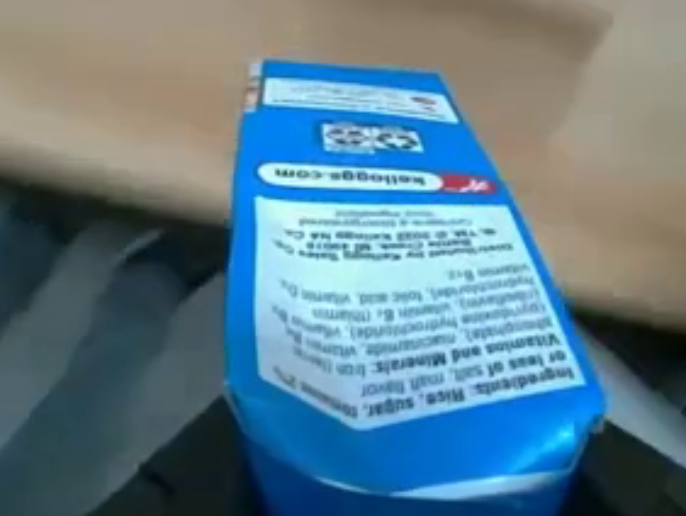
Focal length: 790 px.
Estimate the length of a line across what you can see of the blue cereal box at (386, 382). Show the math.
Real size ≈ 3.8 cm
Opposite edges: (227, 382), (599, 382)
Size in pixels = 599 - 227 = 372 px
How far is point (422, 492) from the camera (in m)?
0.069
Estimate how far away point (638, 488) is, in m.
0.069
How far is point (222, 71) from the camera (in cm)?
24.0
